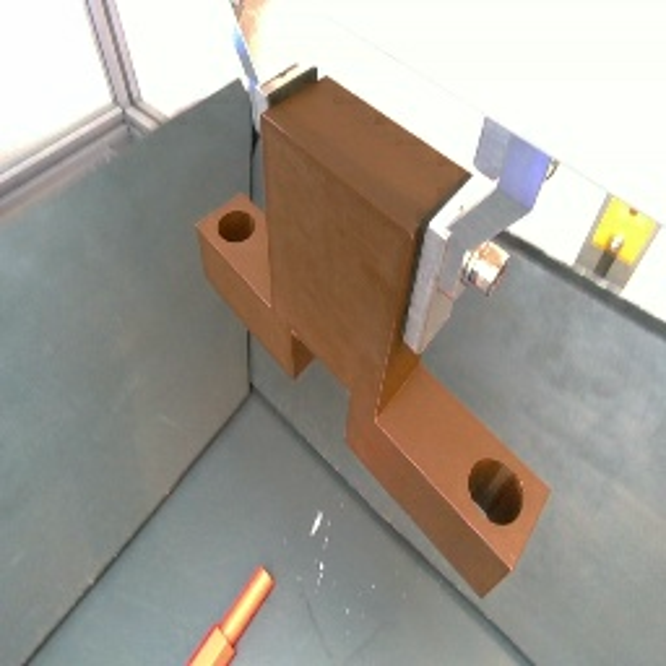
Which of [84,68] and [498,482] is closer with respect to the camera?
[498,482]

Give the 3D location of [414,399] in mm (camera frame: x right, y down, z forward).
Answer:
(38, 20, 171)

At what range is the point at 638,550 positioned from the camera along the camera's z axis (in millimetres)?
275

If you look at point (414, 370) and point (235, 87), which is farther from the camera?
point (235, 87)

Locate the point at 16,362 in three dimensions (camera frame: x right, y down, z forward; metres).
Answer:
(-0.231, 0.015, 0.302)

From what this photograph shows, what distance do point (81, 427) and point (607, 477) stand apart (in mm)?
398

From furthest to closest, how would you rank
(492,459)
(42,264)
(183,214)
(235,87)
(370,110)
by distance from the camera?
(235,87) → (183,214) → (42,264) → (492,459) → (370,110)

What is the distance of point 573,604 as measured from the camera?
29.1cm

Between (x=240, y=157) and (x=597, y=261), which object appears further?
(x=240, y=157)

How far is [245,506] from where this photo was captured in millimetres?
368

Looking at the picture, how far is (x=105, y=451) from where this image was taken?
0.337 m

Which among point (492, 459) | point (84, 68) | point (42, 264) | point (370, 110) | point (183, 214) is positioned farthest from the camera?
point (84, 68)

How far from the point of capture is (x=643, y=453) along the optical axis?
0.273m

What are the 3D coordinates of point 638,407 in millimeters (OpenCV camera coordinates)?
(213, 36, 274)

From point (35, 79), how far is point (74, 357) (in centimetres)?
52.5

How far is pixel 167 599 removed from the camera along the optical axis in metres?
0.330

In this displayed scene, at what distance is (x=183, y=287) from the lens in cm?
37.9

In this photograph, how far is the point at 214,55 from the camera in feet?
1.969

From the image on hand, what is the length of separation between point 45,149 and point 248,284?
66.1cm

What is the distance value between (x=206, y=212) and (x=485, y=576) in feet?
1.107

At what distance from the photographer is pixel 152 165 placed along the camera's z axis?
0.360m

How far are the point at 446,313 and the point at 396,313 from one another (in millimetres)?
19

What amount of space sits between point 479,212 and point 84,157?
0.792 m
